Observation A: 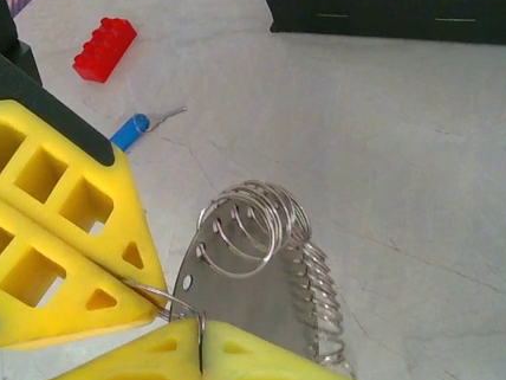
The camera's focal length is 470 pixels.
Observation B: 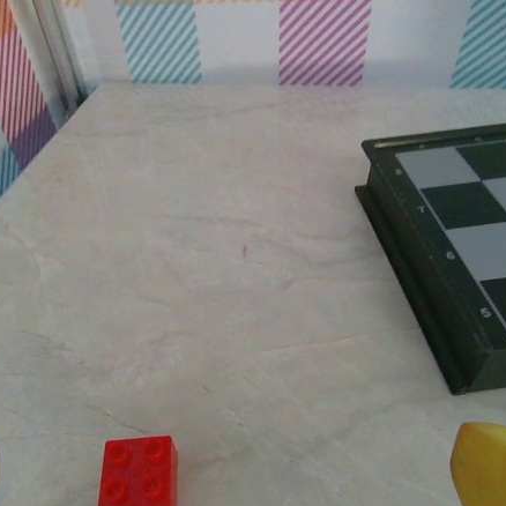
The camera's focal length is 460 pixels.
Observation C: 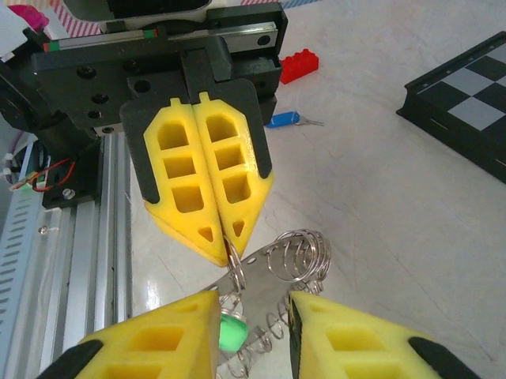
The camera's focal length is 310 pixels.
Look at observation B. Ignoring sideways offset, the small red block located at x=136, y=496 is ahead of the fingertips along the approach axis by 6.5cm.
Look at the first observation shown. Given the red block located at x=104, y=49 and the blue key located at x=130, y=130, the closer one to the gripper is the blue key.
